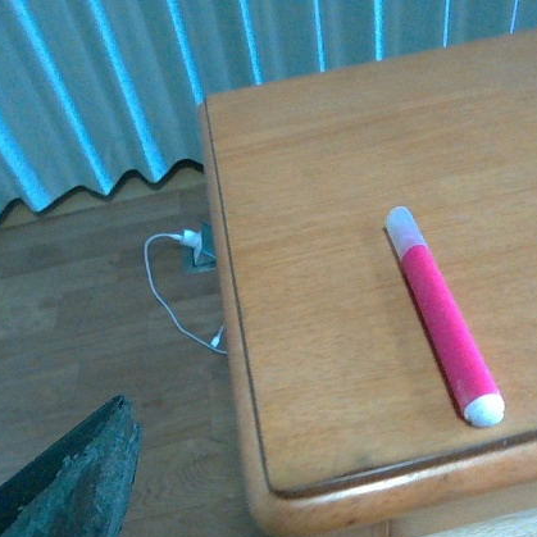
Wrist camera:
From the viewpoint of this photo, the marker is 22 cm away.
